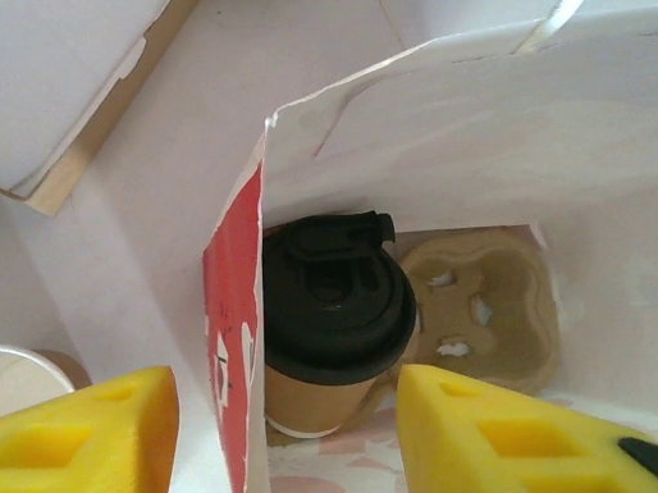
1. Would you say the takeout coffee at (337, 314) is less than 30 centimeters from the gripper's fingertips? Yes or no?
yes
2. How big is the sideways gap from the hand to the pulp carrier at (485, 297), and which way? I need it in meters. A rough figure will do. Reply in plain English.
Lining my fingers up with the pulp carrier at (485, 297) takes a sideways move of 0.14 meters right.
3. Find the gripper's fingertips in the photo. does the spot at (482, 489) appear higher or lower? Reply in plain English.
The spot at (482, 489) is lower in the photo.
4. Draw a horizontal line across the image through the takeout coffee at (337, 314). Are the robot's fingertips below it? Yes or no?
Yes.
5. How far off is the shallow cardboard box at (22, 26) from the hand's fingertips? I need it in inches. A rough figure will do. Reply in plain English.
The straight-line distance between the gripper tips and the shallow cardboard box at (22, 26) is 12 inches.
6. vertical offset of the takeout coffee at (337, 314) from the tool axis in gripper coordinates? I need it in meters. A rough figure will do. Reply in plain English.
The up/down offset of the takeout coffee at (337, 314) from the tool axis, in the gripper's own frame, is 0.07 meters down.
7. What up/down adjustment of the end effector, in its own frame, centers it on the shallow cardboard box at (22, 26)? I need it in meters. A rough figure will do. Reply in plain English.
The up/down offset of the shallow cardboard box at (22, 26) from the tool axis, in the tool frame, is 0.04 meters up.
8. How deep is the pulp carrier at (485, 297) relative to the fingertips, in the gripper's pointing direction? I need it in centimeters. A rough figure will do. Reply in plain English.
The remaining forward travel before the fingers are even with the pulp carrier at (485, 297) is 22 centimeters.
